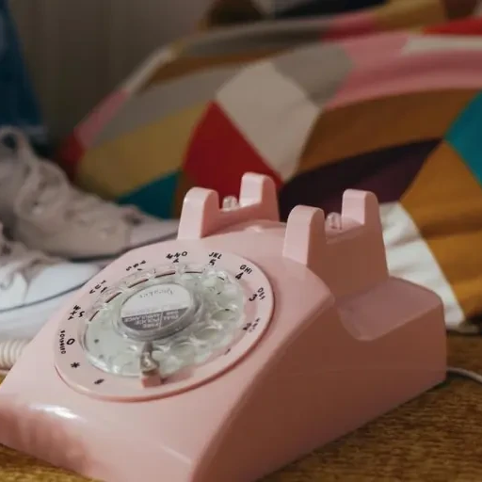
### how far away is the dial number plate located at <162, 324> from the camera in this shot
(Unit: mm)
621 millimetres.

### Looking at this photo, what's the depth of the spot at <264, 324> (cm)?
60.7 centimetres.

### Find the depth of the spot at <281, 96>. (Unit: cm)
91.4 centimetres.

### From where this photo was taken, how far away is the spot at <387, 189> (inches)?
32.4 inches.

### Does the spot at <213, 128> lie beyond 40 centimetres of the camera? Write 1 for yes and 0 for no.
1

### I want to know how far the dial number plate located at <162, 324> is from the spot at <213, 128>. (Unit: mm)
335 millimetres.

